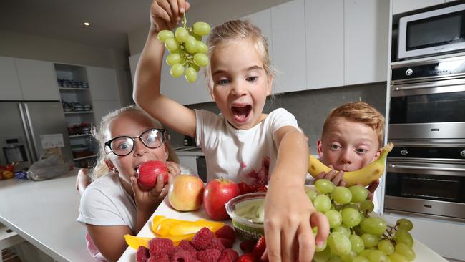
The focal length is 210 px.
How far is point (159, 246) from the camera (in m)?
0.367
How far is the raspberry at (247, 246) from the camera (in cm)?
37.8
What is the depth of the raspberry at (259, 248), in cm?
34.1
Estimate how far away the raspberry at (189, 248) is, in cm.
37.4
